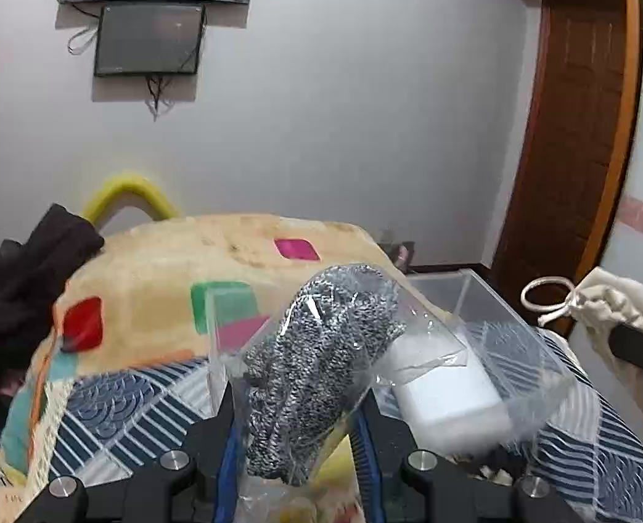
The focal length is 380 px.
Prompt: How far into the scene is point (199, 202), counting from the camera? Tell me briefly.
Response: In camera coordinates, point (199, 202) has a depth of 60.2 in.

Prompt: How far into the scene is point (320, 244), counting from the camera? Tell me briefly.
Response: In camera coordinates, point (320, 244) has a depth of 34.9 in.

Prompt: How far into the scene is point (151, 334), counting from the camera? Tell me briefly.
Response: In camera coordinates, point (151, 334) has a depth of 20.0 in.

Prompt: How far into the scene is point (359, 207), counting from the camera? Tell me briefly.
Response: In camera coordinates, point (359, 207) has a depth of 73.8 in.

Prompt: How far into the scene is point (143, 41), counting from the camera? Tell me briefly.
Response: In camera coordinates, point (143, 41) has a depth of 43.2 in.

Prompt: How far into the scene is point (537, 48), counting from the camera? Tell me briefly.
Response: In camera coordinates, point (537, 48) has a depth of 71.1 in.

